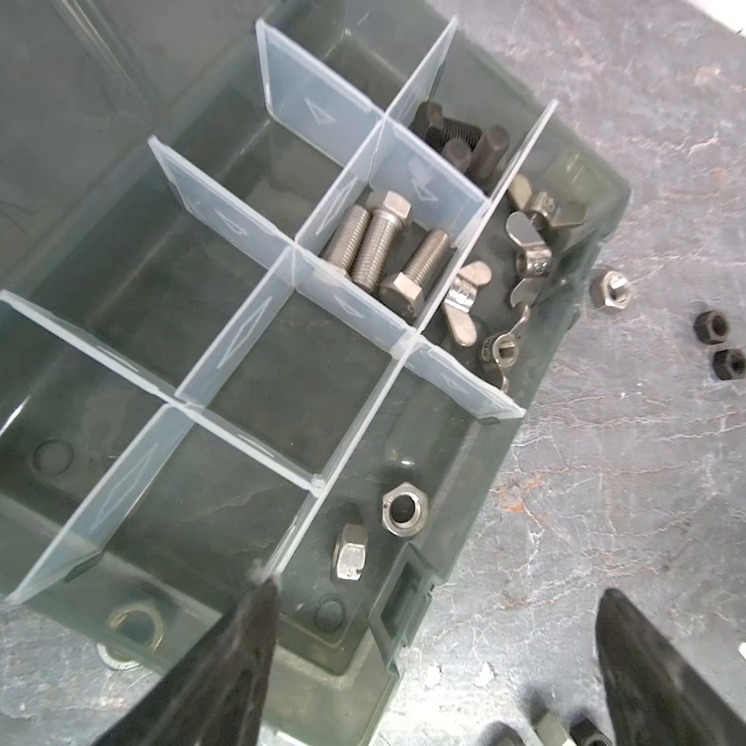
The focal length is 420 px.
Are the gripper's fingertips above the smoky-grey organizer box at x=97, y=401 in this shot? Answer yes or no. no
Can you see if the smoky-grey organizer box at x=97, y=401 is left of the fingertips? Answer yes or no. yes
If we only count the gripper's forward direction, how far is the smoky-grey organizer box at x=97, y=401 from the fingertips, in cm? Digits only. 10.4
